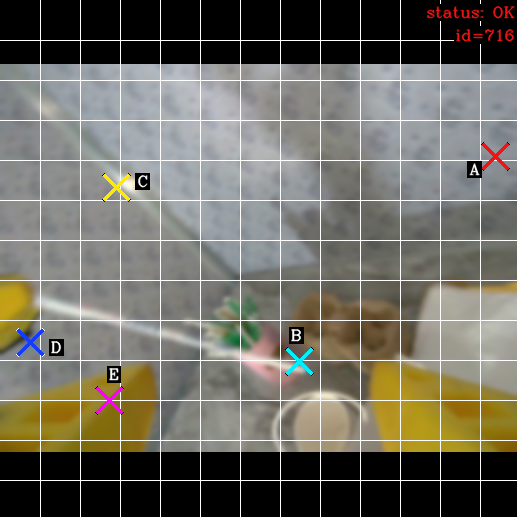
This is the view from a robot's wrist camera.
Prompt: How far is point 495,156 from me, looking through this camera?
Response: Around 52.3 cm.

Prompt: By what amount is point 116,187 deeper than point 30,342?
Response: About 19.3 cm further away.

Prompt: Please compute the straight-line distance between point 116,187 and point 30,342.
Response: 44.9 cm

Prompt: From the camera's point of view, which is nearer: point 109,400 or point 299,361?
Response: Point 109,400, by the look of it.

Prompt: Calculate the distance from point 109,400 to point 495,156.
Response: Around 65.7 cm, point to point.

